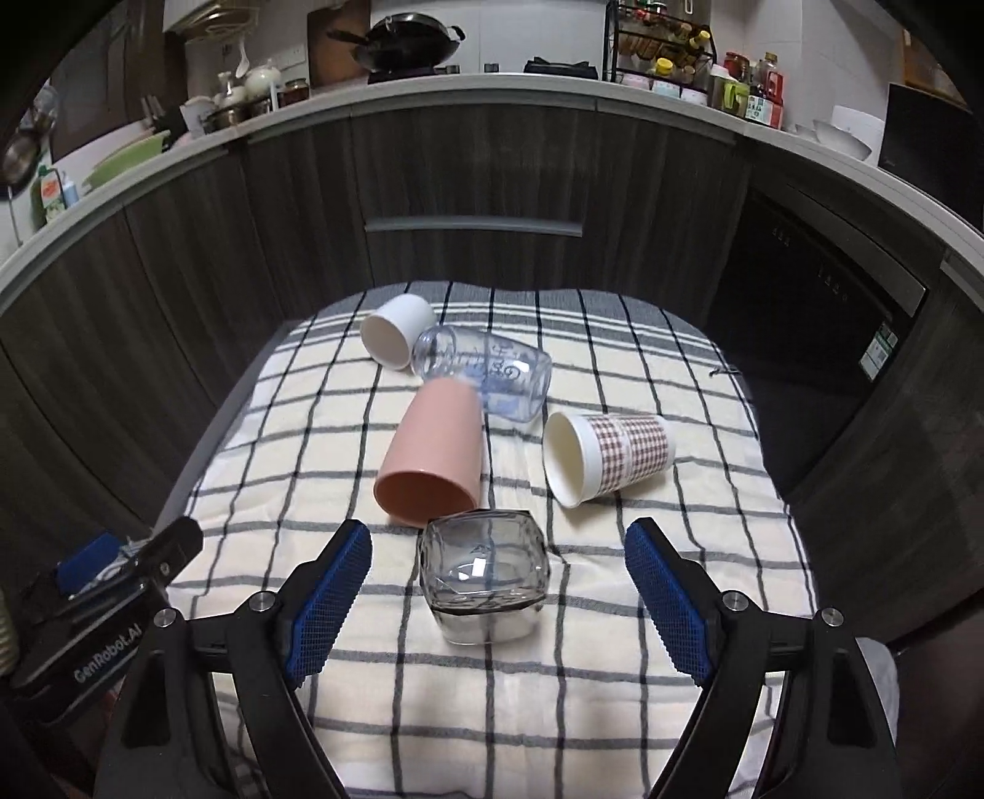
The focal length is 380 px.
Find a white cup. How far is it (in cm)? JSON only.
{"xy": [391, 331], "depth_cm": 36.3}
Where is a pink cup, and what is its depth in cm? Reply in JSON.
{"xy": [408, 489], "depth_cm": 26.3}
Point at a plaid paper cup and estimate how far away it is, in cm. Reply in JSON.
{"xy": [592, 456], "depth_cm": 25.3}
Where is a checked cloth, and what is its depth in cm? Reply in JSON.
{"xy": [579, 708], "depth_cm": 18.9}
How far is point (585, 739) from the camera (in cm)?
17.4
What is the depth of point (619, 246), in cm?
89.2
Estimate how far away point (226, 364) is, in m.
0.91
